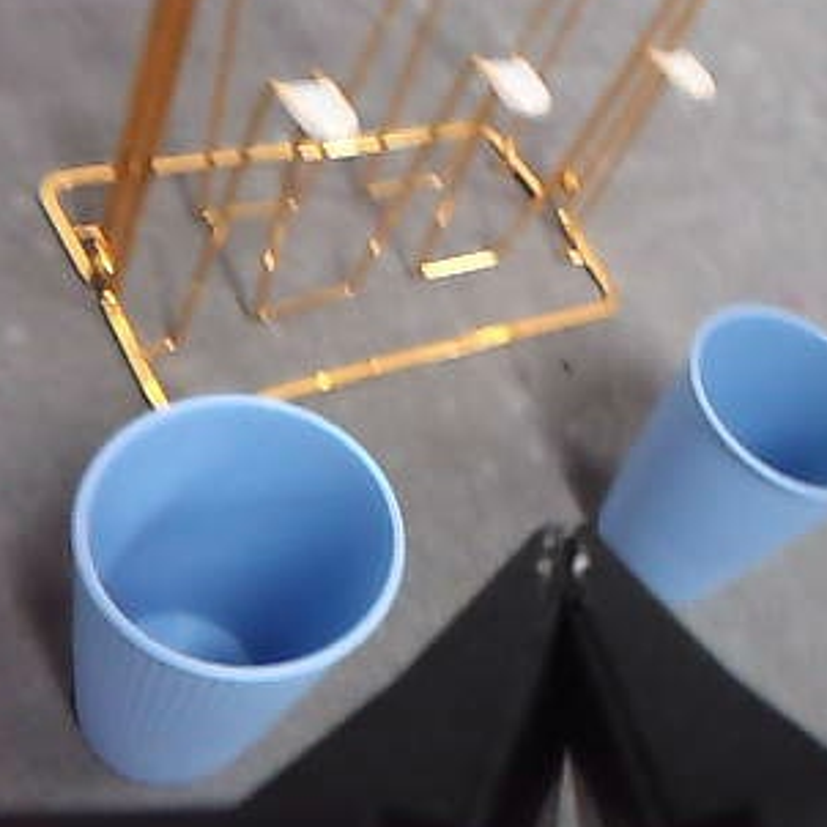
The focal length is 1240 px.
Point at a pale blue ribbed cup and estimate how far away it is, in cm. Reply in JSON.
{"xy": [234, 521], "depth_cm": 37.8}
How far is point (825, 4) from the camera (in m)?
0.893
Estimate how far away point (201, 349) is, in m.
0.483
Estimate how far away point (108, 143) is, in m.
0.529
